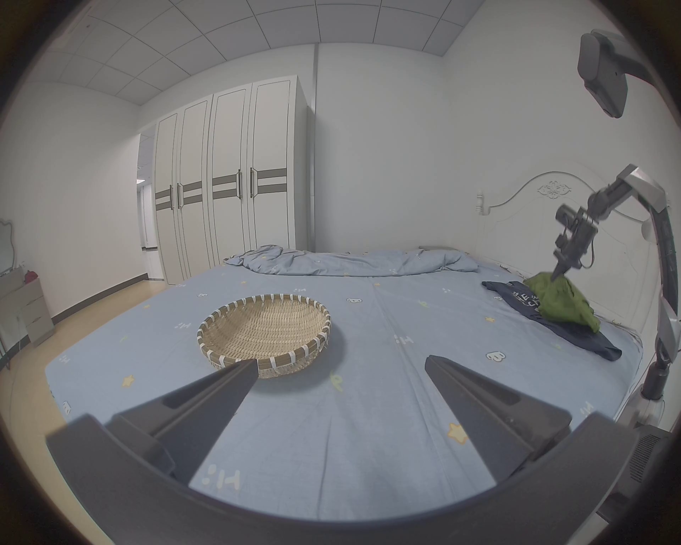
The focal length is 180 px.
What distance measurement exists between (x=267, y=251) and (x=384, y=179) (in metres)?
1.36

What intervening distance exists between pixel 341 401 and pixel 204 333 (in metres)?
0.30

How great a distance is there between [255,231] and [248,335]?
3.873 feet

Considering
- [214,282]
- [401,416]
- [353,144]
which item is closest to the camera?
[401,416]

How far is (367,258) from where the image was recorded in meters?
1.00

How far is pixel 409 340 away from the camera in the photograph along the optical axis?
0.41 meters

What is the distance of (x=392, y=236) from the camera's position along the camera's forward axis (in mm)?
1882

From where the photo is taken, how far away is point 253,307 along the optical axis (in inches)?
18.05

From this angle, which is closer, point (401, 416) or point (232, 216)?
point (401, 416)

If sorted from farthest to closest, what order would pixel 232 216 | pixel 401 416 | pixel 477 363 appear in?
pixel 232 216, pixel 477 363, pixel 401 416

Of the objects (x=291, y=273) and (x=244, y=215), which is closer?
(x=291, y=273)

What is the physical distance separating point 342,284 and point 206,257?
140.7 centimetres

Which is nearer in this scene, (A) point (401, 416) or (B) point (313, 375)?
(A) point (401, 416)

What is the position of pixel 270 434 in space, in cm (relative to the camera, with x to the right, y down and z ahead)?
(-9.8, 22.6, 19.4)

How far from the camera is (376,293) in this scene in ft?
2.25

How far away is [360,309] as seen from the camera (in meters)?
0.57

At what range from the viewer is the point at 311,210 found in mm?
1805

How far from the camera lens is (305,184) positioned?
5.443 feet

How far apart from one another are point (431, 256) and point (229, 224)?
1.53 meters

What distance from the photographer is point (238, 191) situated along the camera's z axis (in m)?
1.27

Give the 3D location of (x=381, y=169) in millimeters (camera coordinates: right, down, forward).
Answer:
(407, -1050, 1692)

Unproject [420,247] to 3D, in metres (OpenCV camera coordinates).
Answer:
(0.840, -0.270, 1.848)

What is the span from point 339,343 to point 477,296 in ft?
1.98
